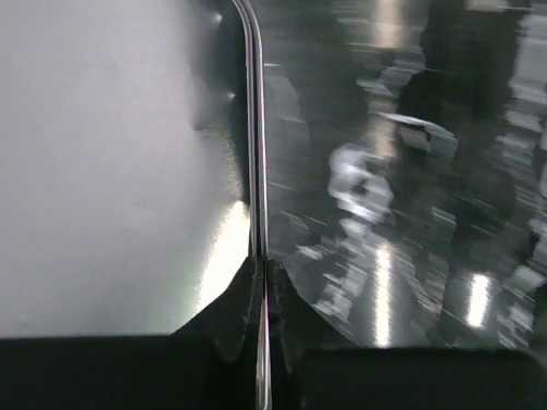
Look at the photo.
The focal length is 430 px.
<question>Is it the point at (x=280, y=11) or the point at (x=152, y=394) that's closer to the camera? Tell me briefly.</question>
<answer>Pretty sure it's the point at (x=152, y=394).</answer>
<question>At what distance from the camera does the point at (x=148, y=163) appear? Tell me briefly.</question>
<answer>It's roughly 18.5 cm from the lens.</answer>
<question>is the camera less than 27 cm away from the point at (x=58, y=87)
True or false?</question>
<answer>True.</answer>
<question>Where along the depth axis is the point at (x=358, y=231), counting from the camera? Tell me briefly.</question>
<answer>Depth: 22.9 cm.</answer>
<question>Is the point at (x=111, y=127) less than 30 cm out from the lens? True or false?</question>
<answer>True.</answer>
